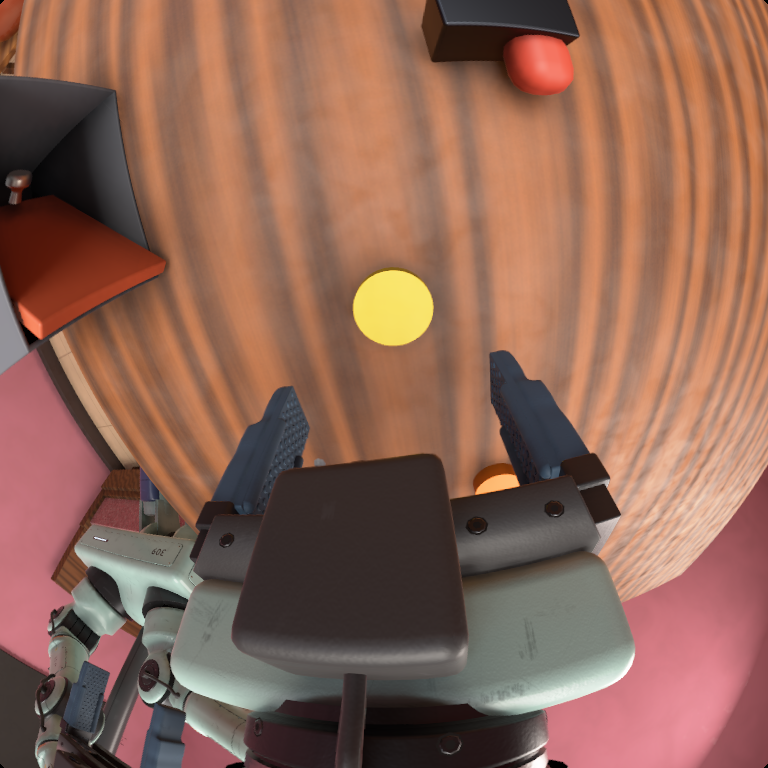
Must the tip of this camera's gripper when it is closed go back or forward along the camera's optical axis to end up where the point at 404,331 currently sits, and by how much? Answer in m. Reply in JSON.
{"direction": "forward", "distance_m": 0.040}

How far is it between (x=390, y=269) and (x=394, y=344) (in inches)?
1.86

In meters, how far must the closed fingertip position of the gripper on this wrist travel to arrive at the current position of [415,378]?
0.072

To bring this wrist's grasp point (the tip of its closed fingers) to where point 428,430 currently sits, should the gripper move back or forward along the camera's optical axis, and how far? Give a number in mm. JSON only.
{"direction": "forward", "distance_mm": 94}

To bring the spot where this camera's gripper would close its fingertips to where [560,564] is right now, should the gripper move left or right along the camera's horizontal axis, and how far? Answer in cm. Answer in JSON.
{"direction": "right", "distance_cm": 2.9}

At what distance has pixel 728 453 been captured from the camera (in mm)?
287

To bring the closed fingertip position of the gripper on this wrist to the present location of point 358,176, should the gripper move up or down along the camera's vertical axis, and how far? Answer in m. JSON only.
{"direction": "up", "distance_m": 0.122}

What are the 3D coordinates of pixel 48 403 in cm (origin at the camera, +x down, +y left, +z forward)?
(10.0, 172.4, 103.3)

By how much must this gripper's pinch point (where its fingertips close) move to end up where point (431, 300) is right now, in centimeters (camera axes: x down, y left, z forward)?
(-5.4, -2.4, 2.9)

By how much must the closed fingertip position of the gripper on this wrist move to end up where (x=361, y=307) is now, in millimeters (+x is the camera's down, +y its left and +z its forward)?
(-50, 18, 32)

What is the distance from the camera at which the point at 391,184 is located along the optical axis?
0.161m

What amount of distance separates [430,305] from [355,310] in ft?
0.148

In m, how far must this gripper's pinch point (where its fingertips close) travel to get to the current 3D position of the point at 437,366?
0.074

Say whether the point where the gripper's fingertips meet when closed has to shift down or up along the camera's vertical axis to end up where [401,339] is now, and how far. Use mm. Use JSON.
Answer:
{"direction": "up", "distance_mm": 32}

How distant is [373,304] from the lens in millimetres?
190

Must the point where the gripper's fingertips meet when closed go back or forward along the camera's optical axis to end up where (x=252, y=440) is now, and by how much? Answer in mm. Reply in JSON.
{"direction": "back", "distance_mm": 37}

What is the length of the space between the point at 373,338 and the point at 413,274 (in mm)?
47

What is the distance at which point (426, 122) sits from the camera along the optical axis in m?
0.140

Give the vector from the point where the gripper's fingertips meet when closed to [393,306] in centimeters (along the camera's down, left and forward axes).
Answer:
(-5.0, -0.1, 3.2)

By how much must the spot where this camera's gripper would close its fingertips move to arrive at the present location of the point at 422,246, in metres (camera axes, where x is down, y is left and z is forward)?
(-0.086, -0.018, 0.022)
